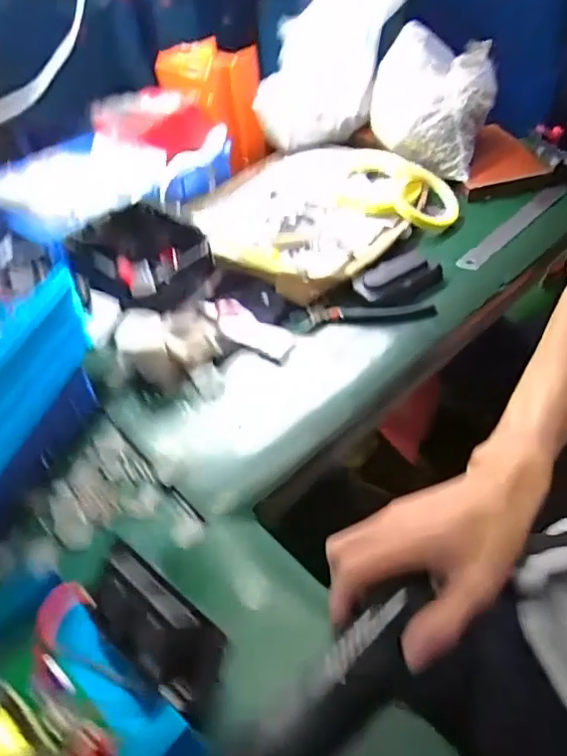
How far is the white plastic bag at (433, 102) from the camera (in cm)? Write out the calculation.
Opposite edges: (489, 39), (440, 176)
Real size parallel to the image plane ≈ 20.2 cm
Size in the image = √((489 - 440)² + (176 - 39)²) = 145 px
Focal length ≈ 550 px
Distance = focal length · real size / size in the image = 550 · 20.2 / 145 = 76.6 cm
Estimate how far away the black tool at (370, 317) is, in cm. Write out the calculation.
Opposite edges: (286, 323), (434, 305)
Real size parallel to the image plane ≈ 16.3 cm
Size in the image = √((434 - 286)² + (323 - 305)²) = 149 px
Distance = focal length · real size / size in the image = 550 · 16.3 / 149 = 60.2 cm
